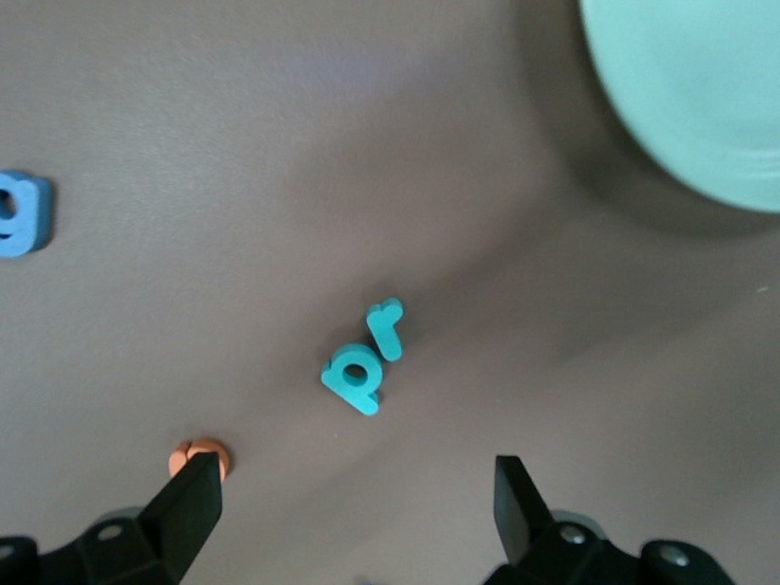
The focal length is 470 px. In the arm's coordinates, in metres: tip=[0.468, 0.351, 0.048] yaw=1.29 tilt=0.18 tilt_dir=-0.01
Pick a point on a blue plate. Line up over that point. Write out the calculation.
Blue plate: at (689, 67)
Going straight down, the gripper lands at: (362, 394)
Gap right in the image ≈ 0.131 m
Gap up in the image ≈ 0.135 m
Image right, in the arm's axes = (cos(yaw), sin(yaw)) = (cos(1.29), sin(1.29)) = (0.277, 0.961)
Image up, in the arm's axes = (-sin(yaw), cos(yaw)) = (-0.961, 0.277)
Move = gap right × image right + gap up × image up = 0.131 × (0.277, 0.961) + 0.135 × (-0.961, 0.277) = (-0.093, 0.163) m
Goal = tip + move = (0.468, 0.351) + (-0.093, 0.163) = (0.375, 0.514) m
Distance to move = √((-0.093)² + 0.163²) = 0.188 m
Lined up before moving (within 0.02 m)? 0.188 ≥ 0.02, so no
